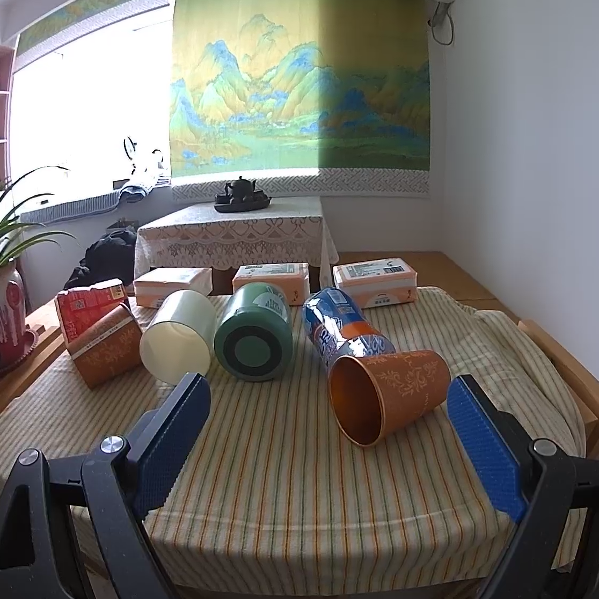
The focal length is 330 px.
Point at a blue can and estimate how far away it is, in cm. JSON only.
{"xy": [334, 324], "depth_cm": 32.0}
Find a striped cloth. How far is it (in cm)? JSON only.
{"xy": [283, 456], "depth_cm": 23.8}
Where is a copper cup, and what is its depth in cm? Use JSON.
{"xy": [388, 394], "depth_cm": 22.3}
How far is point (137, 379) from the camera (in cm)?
31.6
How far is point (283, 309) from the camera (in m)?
0.348
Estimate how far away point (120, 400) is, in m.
0.282
